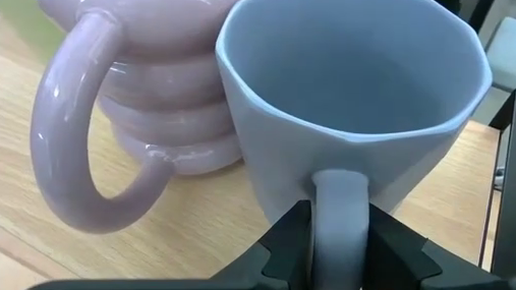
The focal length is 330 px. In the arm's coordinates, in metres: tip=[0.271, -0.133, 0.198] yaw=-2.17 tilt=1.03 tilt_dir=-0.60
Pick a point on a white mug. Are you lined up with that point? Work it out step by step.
White mug: pixel (353, 63)
Going straight down, the gripper lands at: (329, 214)
Error right in the image: about 0.013 m
Error up in the image: about 0.071 m
Image right, in the arm's axes = (cos(yaw), sin(yaw)) = (cos(-2.17), sin(-2.17)) = (-0.564, -0.826)
Image up, in the arm's axes = (-sin(yaw), cos(yaw)) = (0.826, -0.564)
Move = error right * image right + error up * image up = 0.013 * (-0.564, -0.826) + 0.071 * (0.826, -0.564) = (0.051, -0.051) m
New position = tip + move = (0.271, -0.133) + (0.051, -0.051) = (0.322, -0.184) m
Distance to move = sqrt(0.051^2 + (-0.051)^2) = 0.072 m
Lined up (within 0.02 m)? 0.072 >= 0.02, so no
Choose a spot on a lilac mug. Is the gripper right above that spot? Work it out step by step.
Lilac mug: pixel (140, 16)
Going straight down, the gripper lands at: (329, 214)
Error right in the image: about -0.062 m
Error up in the image: about 0.050 m
Image right, in the arm's axes = (cos(yaw), sin(yaw)) = (cos(-2.17), sin(-2.17)) = (-0.564, -0.826)
Image up, in the arm's axes = (-sin(yaw), cos(yaw)) = (0.826, -0.564)
Move = error right * image right + error up * image up = -0.062 * (-0.564, -0.826) + 0.050 * (0.826, -0.564) = (0.076, 0.023) m
New position = tip + move = (0.271, -0.133) + (0.076, 0.023) = (0.347, -0.110) m
Distance to move = sqrt(0.076^2 + 0.023^2) = 0.079 m
Lined up (within 0.02 m)? 0.079 >= 0.02, so no
